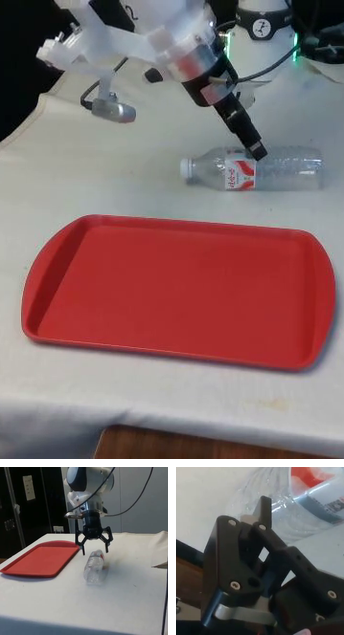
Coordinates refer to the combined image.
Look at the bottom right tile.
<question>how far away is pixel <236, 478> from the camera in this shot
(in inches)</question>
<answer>About 13.5 in</answer>
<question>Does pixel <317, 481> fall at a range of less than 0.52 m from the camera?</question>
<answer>Yes</answer>
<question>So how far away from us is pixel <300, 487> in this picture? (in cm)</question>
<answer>About 23.8 cm</answer>
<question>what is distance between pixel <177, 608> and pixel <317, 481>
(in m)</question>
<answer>About 1.247 m</answer>
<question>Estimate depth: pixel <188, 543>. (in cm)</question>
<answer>About 53.5 cm</answer>
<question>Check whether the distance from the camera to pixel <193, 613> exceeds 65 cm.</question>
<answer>Yes</answer>
